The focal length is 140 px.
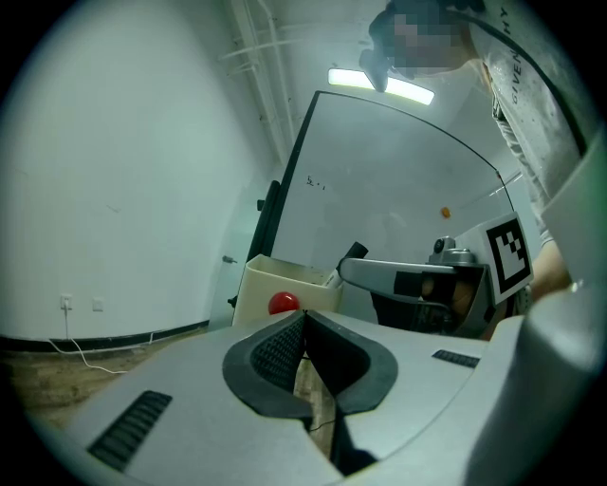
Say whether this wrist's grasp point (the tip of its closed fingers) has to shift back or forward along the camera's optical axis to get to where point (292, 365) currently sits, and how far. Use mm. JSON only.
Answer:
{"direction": "back", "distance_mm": 27}

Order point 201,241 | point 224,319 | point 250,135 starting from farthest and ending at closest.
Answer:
1. point 250,135
2. point 224,319
3. point 201,241

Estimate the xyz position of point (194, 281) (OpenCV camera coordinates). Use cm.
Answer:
(-130.3, 47.3, 146.5)

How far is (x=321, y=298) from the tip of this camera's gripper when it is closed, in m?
0.038

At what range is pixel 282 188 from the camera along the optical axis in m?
0.308

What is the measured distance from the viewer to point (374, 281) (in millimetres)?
116

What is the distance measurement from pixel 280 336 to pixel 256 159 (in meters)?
2.815

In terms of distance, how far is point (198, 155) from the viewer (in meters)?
1.220

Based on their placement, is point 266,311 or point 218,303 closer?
point 266,311

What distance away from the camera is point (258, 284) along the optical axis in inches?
5.89

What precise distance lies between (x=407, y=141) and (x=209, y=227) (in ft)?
6.474

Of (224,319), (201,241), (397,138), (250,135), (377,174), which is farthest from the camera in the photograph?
(250,135)

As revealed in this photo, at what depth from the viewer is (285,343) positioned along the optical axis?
0.080 metres

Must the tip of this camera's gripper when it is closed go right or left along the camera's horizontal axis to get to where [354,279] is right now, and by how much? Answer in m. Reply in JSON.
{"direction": "right", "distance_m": 0.041}

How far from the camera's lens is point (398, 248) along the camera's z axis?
0.273m

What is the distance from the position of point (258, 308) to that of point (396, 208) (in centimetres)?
34.7

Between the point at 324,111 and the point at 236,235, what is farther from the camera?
the point at 236,235

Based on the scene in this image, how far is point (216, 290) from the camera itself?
6.126ft

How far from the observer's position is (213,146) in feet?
4.523

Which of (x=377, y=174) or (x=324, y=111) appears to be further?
(x=324, y=111)

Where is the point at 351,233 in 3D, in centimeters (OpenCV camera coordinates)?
(9.9, -1.9, 28.2)

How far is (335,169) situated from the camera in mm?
325

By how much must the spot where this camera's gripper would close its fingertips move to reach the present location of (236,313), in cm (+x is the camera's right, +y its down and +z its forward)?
(-8.3, 2.8, 3.4)

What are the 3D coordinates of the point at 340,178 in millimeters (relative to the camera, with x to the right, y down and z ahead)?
(91, -151, 317)

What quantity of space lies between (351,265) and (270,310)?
9.0 cm

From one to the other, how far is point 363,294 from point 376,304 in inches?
4.14

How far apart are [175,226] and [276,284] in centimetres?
161.8
